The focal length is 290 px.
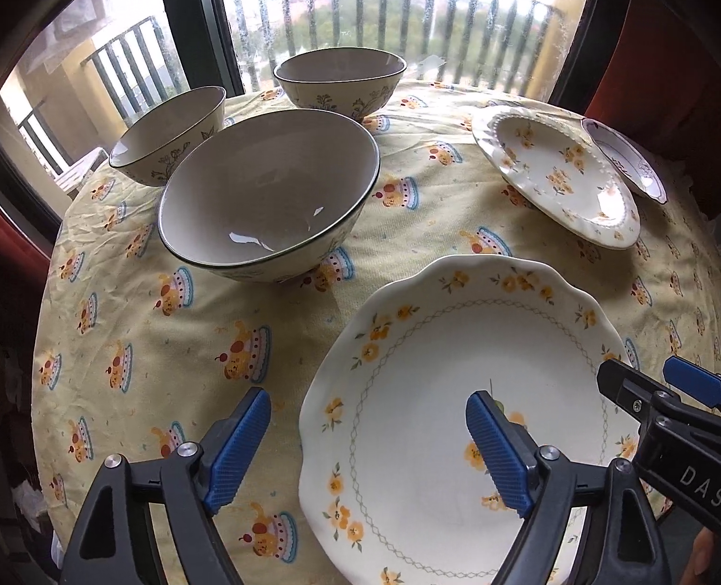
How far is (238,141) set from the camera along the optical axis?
16.4cm

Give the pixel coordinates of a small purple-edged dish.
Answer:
(625, 159)

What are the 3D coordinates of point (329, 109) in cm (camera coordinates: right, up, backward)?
(-2.8, 16.5, -22.1)

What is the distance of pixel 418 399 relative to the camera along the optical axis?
0.505 ft

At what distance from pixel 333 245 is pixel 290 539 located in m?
0.167

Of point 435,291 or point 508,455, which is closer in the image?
point 508,455

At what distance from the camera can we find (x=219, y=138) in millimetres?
157

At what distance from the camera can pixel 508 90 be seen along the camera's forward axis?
1.554ft

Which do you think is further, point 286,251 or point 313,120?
point 313,120

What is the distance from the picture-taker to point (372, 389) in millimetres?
151

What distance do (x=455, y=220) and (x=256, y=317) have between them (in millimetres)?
159

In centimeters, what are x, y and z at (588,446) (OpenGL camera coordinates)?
(15.7, -10.2, -13.0)

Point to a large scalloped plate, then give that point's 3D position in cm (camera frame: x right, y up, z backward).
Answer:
(434,408), at (4.2, -6.6, -15.2)

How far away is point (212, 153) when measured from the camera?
0.514 feet

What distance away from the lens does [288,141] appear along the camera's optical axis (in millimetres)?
172

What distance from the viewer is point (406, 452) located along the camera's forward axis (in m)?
0.141

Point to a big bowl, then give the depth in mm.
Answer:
(269, 192), 180 mm

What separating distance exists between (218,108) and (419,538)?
33.6cm

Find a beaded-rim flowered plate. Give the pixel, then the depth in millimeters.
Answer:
(556,177), 239 millimeters

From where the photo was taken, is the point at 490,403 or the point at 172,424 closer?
the point at 490,403

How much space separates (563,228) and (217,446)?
29.0cm
